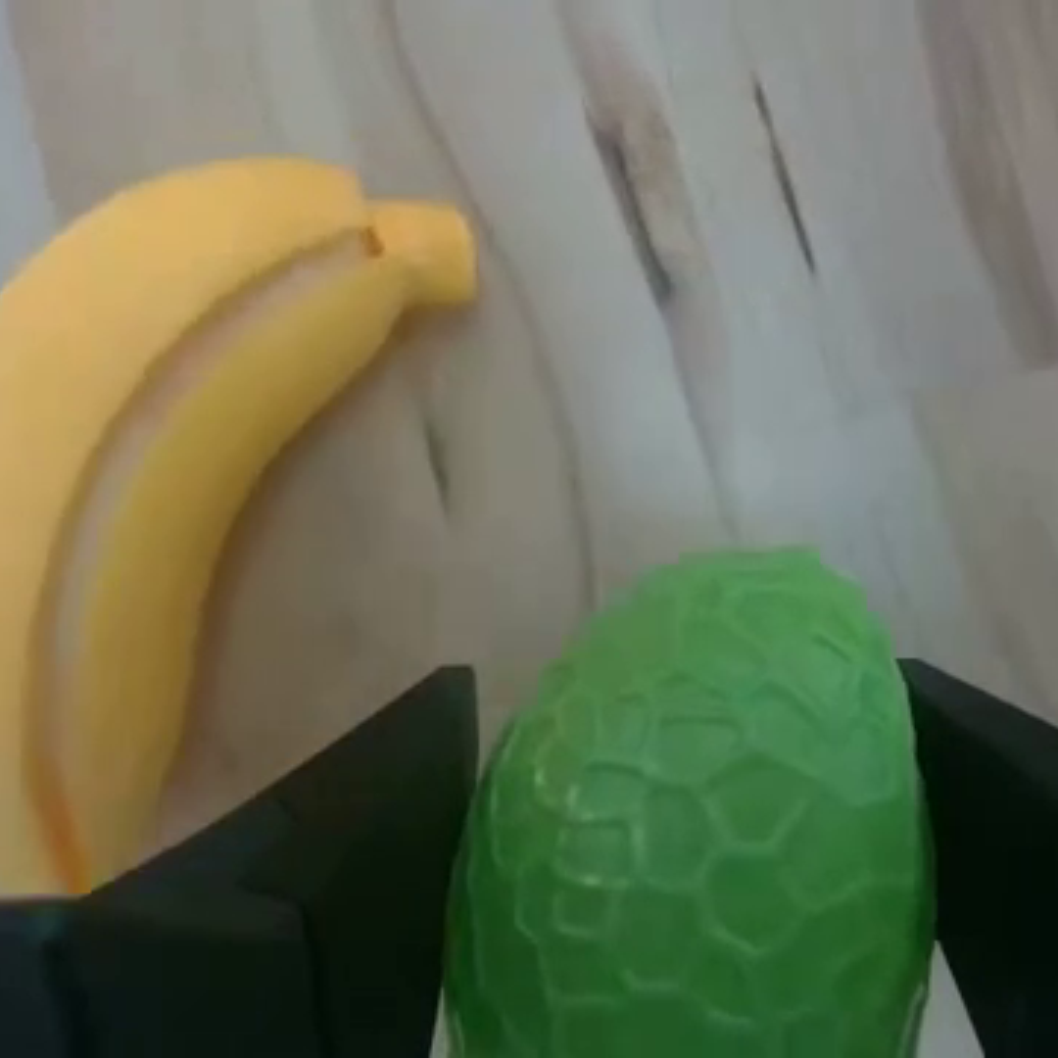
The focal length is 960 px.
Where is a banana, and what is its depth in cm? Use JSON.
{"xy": [177, 333], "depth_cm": 10.3}
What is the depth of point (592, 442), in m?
0.130
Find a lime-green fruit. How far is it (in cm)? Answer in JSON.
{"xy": [692, 877], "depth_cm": 7.2}
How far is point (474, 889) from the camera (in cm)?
8.1
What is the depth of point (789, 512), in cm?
12.8
